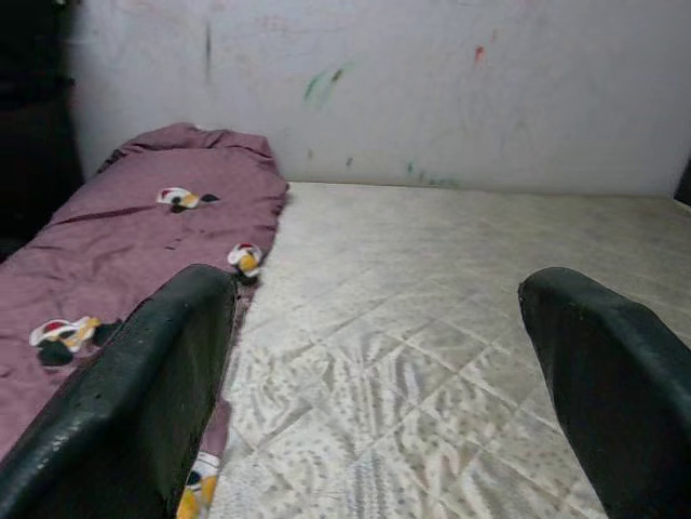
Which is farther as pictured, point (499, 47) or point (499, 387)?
point (499, 47)

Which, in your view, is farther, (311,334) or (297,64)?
(297,64)

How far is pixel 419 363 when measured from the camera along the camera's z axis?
655 mm

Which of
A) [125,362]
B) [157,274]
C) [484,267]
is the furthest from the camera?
[484,267]

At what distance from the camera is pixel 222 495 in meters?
0.469

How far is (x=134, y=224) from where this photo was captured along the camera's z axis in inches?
36.39

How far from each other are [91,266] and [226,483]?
1.652ft

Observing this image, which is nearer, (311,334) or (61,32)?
(311,334)

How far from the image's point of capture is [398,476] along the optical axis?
0.496 meters

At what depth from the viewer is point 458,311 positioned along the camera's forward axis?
0.775 metres

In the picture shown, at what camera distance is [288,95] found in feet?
3.961

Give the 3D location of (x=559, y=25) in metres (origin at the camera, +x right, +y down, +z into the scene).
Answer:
(0.562, -0.600, 1.149)

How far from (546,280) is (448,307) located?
0.709m

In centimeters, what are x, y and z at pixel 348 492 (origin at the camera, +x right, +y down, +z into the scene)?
(0.4, 25.7, 47.8)

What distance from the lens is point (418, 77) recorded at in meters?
1.199

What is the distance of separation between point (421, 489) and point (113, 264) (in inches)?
25.16

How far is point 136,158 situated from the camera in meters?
1.123

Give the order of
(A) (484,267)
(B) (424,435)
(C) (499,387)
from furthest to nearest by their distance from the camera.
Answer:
(A) (484,267) > (C) (499,387) > (B) (424,435)

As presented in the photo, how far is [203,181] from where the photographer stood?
3.550 feet

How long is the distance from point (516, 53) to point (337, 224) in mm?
679

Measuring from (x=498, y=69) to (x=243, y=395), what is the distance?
107.1cm

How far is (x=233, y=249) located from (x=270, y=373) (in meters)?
0.304

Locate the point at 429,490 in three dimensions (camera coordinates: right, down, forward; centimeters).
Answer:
(9.3, 25.8, 48.4)
